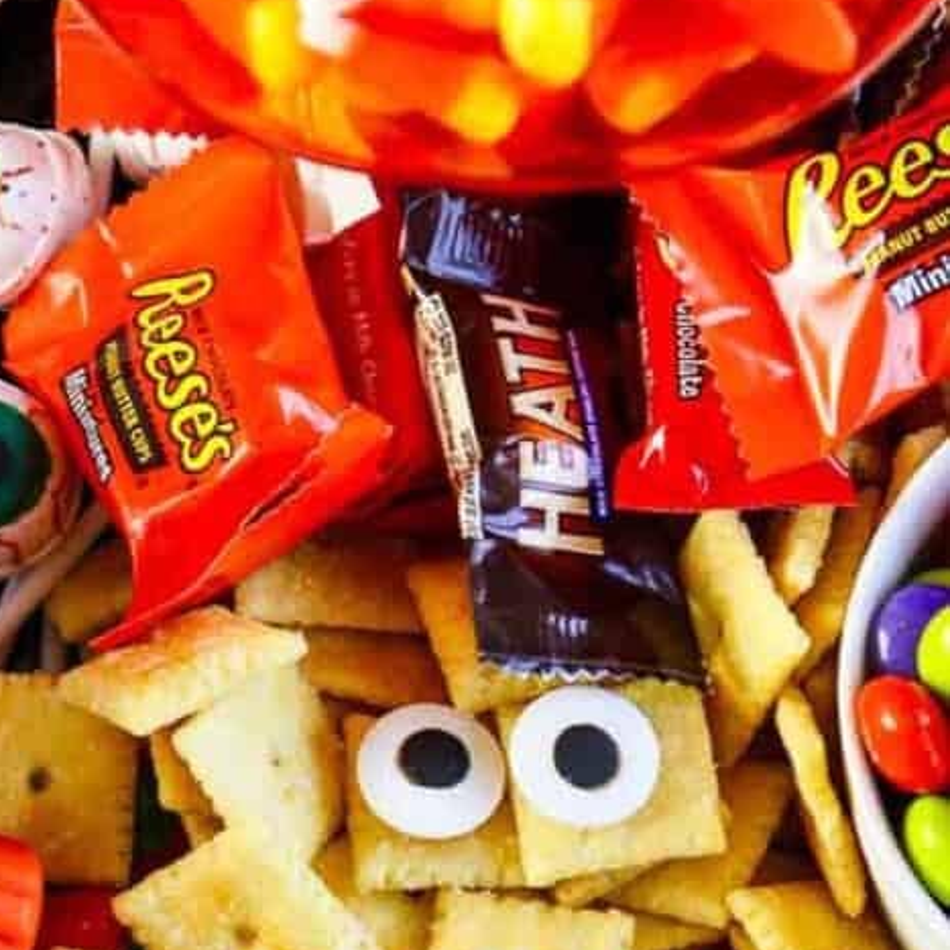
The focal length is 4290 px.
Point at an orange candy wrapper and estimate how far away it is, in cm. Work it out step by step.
Position in the image: (196, 377)
Edge pixels: (167, 173), (224, 588)
Size in pixels = √((224 − 167)² + (588 − 173)²) = 419 px
Actual size ≈ 5.5 cm
Distance = focal length × actual size / size in pixels = 4290 × 5.5 / 419 = 56.3 cm
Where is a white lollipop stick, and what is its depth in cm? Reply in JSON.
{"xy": [1, 629], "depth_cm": 59.1}
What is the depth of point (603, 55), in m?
0.496
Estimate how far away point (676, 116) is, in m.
0.512
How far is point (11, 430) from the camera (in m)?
0.578
